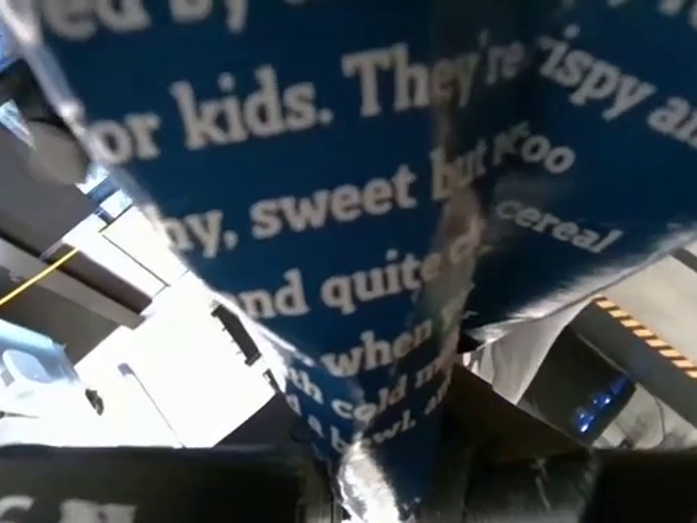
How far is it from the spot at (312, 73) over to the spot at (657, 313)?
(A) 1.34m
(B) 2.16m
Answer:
(B) 2.16m
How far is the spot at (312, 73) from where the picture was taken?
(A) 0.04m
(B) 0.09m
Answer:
(A) 0.04m
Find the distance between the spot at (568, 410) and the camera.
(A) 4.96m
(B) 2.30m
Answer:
(B) 2.30m
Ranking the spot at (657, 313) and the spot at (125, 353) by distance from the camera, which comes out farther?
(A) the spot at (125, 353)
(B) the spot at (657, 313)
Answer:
(A) the spot at (125, 353)
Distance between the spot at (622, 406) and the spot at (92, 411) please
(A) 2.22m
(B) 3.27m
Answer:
(B) 3.27m
